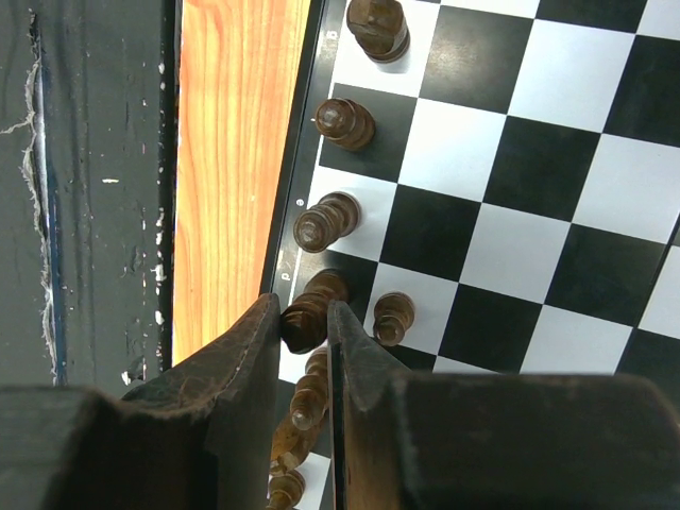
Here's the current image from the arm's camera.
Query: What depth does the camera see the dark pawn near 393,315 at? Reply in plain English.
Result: In this image, the depth of the dark pawn near 393,315 is roughly 0.174 m.
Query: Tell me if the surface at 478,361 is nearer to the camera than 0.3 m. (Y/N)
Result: Y
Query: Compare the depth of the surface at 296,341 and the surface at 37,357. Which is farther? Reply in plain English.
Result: Between the surface at 296,341 and the surface at 37,357, the greater distance from the camera belongs to the surface at 37,357.
